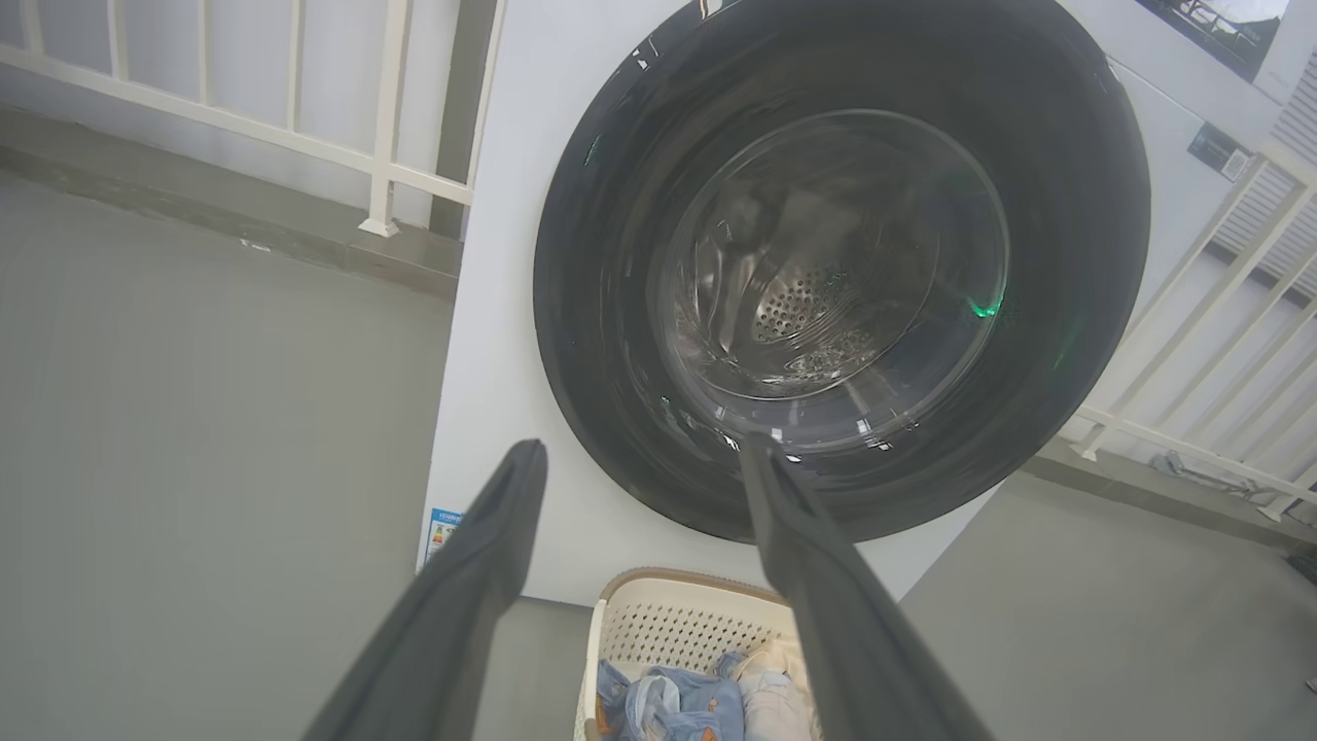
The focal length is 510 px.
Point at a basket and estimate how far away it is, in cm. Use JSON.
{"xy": [669, 624], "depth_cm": 59.2}
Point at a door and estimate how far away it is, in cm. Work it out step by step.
Location: (606, 256)
Edge pixels: (534, 271), (1141, 271)
Apparent size = 1141 - 534 = 607 px
True size ≈ 47.8 cm
Distance from the camera = focal length · true size / apparent size = 510 · 47.8 / 607 = 40.2 cm
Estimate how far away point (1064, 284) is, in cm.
40.6
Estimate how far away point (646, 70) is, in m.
0.320
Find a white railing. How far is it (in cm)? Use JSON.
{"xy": [340, 154], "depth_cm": 115.9}
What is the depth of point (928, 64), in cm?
33.0
